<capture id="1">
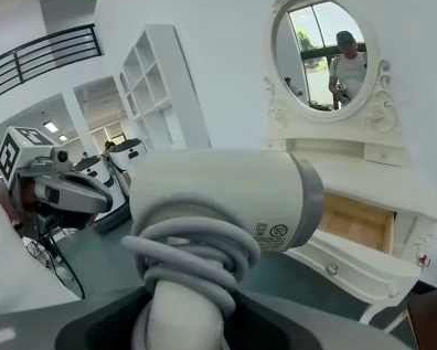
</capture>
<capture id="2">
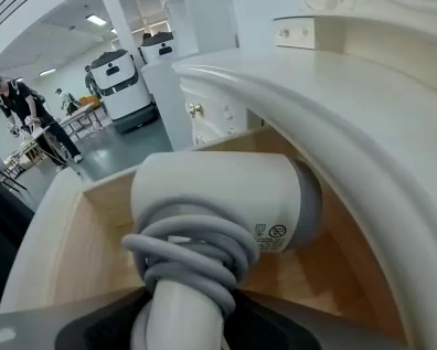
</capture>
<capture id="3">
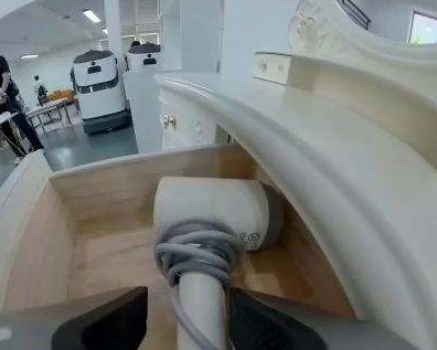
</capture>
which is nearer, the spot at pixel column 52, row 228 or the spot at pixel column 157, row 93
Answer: The spot at pixel column 52, row 228 sits closer.
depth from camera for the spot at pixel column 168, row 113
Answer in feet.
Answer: The depth is 1.3 ft.
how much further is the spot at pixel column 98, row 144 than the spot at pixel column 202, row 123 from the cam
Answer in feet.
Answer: Estimated 4.9 ft.
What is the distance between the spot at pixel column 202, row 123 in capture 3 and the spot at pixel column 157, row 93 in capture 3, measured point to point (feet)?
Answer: About 3.2 ft apart.
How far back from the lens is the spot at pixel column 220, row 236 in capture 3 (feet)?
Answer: It's roughly 0.4 ft from the lens.
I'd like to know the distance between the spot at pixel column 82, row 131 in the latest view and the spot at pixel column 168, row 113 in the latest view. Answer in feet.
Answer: Roughly 8.8 ft.
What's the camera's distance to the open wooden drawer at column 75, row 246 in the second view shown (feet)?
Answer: Looks like 0.4 ft.
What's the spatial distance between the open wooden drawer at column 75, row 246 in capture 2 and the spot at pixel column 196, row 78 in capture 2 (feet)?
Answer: Just about 1.0 ft.
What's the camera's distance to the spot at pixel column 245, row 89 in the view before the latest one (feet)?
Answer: About 0.5 ft.
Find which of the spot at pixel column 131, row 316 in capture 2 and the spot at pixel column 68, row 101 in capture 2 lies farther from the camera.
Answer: the spot at pixel column 68, row 101 in capture 2
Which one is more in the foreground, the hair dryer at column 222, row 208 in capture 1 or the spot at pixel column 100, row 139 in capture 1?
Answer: Closer: the hair dryer at column 222, row 208 in capture 1
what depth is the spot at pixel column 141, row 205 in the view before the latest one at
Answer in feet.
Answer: About 0.3 ft.
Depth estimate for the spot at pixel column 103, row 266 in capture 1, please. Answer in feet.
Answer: That's 4.5 ft.
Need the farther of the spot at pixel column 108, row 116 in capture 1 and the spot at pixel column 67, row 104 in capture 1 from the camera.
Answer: The spot at pixel column 108, row 116 in capture 1, I'd say.
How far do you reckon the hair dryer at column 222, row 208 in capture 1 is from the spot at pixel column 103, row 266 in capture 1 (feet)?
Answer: Roughly 6.7 ft in a straight line.
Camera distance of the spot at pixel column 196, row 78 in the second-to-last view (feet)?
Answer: The spot at pixel column 196, row 78 in the second-to-last view sits about 1.0 ft away.
